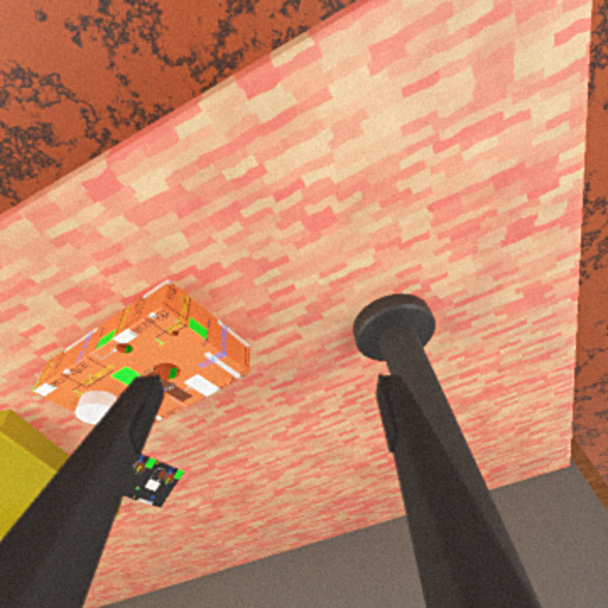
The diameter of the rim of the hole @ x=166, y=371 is 1 inch.
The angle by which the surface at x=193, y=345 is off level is 1 degree.
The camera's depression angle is 48 degrees.
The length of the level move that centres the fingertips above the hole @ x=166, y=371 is 8 inches.
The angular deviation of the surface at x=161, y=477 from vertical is 48 degrees.
